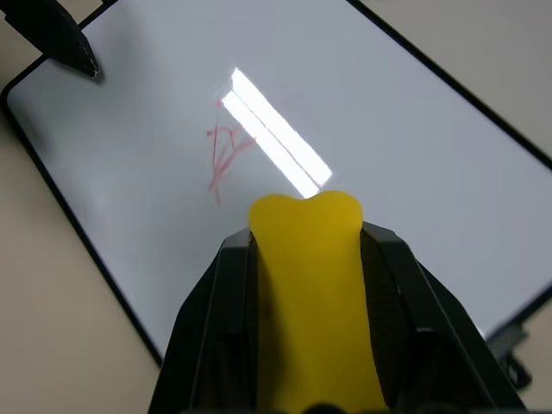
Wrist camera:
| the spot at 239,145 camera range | 17 centimeters. |
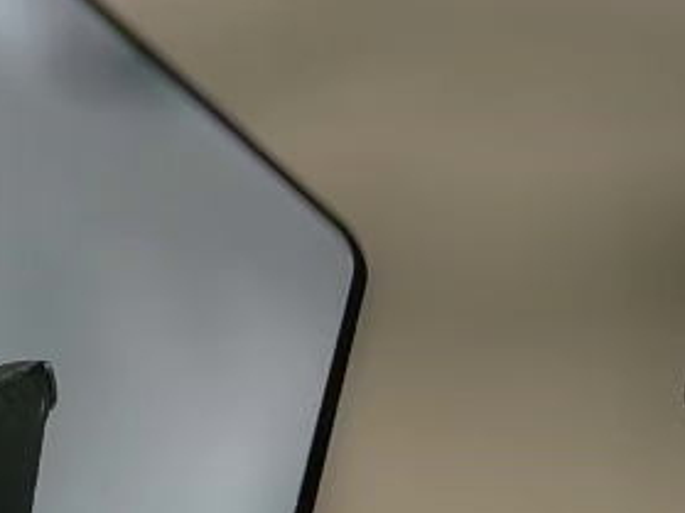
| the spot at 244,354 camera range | 22 centimeters. |
